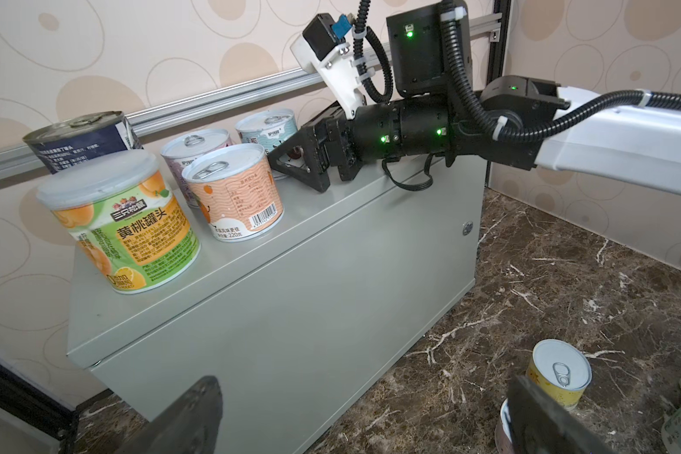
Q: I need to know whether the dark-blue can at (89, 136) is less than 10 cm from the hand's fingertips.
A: no
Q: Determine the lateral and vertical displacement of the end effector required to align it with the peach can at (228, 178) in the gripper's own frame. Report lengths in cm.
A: 11.2 to the left / 1.1 up
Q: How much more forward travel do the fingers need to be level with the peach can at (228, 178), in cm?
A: 17.6
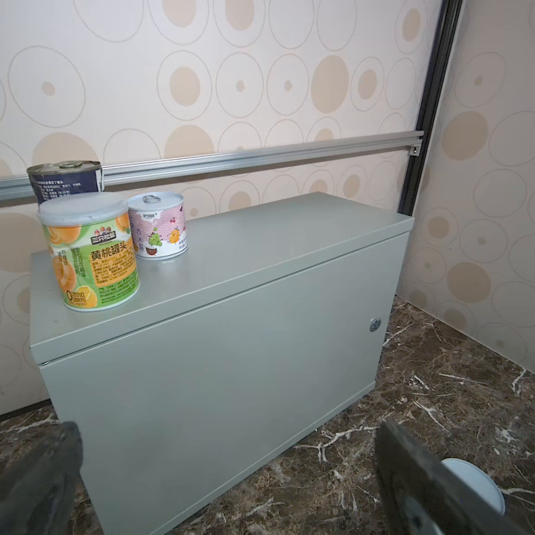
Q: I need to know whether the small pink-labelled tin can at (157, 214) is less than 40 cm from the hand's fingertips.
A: yes
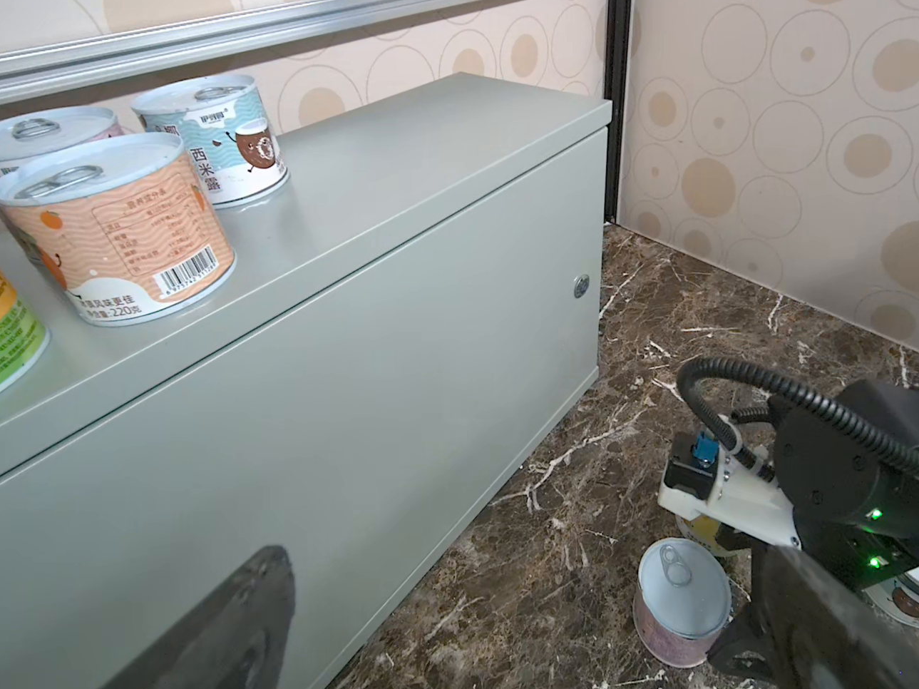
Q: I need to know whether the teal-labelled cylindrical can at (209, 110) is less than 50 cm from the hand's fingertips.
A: yes
